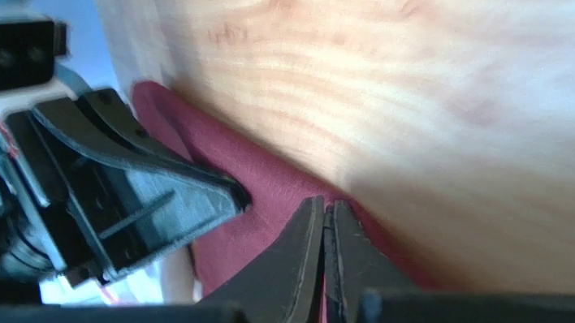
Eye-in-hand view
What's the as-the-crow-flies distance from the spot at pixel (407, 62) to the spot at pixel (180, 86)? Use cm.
25.4
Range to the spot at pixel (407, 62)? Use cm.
10.5
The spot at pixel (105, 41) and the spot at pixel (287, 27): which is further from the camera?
spot at pixel (105, 41)
